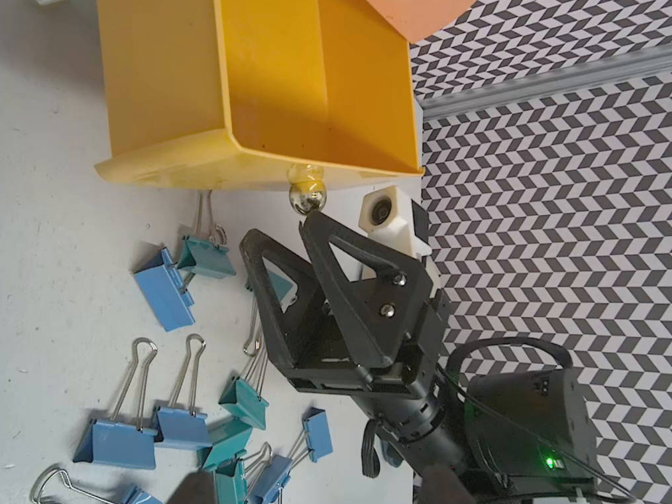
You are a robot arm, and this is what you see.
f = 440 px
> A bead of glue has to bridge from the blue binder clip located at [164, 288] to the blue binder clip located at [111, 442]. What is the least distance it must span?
1 inch.
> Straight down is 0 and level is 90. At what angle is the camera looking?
62°.
